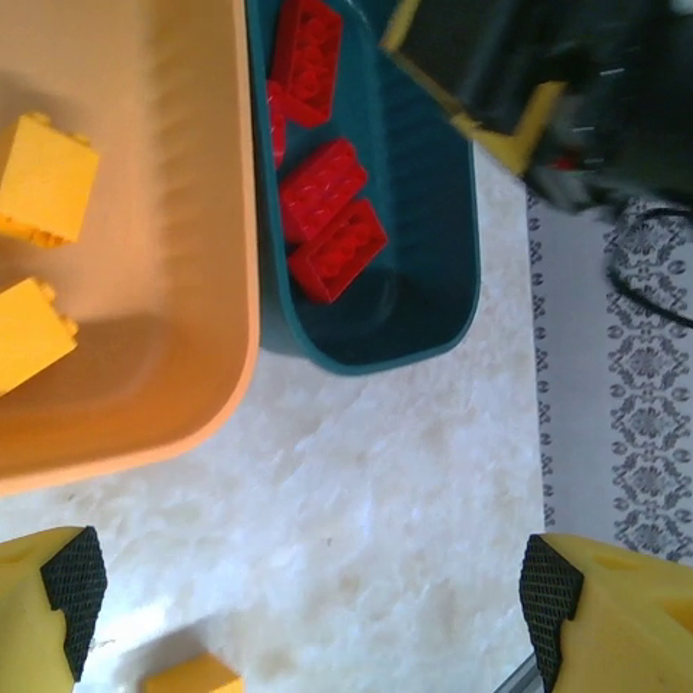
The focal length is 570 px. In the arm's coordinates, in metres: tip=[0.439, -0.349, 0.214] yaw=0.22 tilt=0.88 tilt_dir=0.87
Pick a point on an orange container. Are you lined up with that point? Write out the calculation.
Orange container: at (146, 78)
Going straight down, the gripper lands at: (36, 460)
Error right in the picture ≈ 0.061 m
Error up in the picture ≈ 0.172 m
Picture right, in the arm's axes = (cos(yaw), sin(yaw)) = (cos(0.22), sin(0.22)) = (0.976, 0.218)
Picture up, in the arm's axes = (-sin(yaw), cos(yaw)) = (-0.218, 0.976)
Move = error right · picture right + error up · picture up = 0.061 · (0.976, 0.218) + 0.172 · (-0.218, 0.976) = (0.022, 0.181) m
Goal = tip + move = (0.439, -0.349) + (0.022, 0.181) = (0.461, -0.168) m
Length of the move = √(0.022² + 0.181²) = 0.182 m
Lined up (within 0.02 m)? 0.182 ≥ 0.02, so no
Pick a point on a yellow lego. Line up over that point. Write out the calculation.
Yellow lego: at (33, 194)
Going straight down, the gripper lands at: (36, 460)
Error right in the picture ≈ 0.003 m
Error up in the picture ≈ 0.097 m
Picture right, in the arm's axes = (cos(yaw), sin(yaw)) = (cos(0.22), sin(0.22)) = (0.976, 0.218)
Picture up, in the arm's axes = (-sin(yaw), cos(yaw)) = (-0.218, 0.976)
Move = error right · picture right + error up · picture up = 0.003 · (0.976, 0.218) + 0.097 · (-0.218, 0.976) = (-0.018, 0.095) m
Goal = tip + move = (0.439, -0.349) + (-0.018, 0.095) = (0.421, -0.254) m
Length of the move = √((-0.018)² + 0.095²) = 0.097 m
Lined up before moving (within 0.02 m)? 0.097 ≥ 0.02, so no
